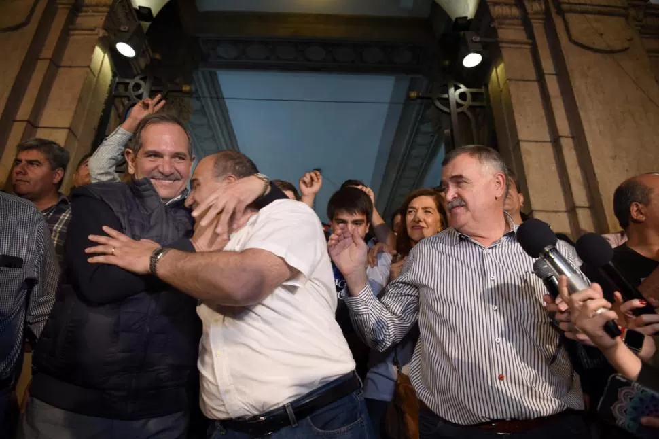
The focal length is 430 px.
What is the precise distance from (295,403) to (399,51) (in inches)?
271

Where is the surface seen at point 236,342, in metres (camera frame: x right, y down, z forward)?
(-0.26, 0.35, 1.21)

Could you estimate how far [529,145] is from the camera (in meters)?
3.82

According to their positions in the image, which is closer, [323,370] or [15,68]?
[323,370]

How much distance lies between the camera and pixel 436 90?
4758 mm

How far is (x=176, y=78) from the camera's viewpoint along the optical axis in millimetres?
6367

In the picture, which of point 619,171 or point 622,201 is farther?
point 619,171

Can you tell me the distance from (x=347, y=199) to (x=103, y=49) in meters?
3.46

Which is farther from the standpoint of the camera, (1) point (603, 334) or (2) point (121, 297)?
(2) point (121, 297)

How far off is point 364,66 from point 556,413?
6.50 metres

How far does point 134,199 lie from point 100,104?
139 inches

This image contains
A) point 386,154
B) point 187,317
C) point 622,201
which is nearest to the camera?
point 187,317

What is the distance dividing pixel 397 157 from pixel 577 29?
20.9 feet

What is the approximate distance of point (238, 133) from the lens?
1005 cm

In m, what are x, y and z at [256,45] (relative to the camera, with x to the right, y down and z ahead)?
(-1.19, -2.84, 6.95)

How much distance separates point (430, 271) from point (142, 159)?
130 centimetres

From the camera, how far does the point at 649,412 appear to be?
77 cm

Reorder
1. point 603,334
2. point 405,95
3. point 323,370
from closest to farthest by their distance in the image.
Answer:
point 603,334 → point 323,370 → point 405,95

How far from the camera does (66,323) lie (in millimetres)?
1343

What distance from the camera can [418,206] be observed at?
2777 mm

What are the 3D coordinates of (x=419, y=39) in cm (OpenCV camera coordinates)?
(143, -287, 677)

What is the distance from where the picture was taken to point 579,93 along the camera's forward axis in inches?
150

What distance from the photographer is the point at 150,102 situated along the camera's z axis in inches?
104
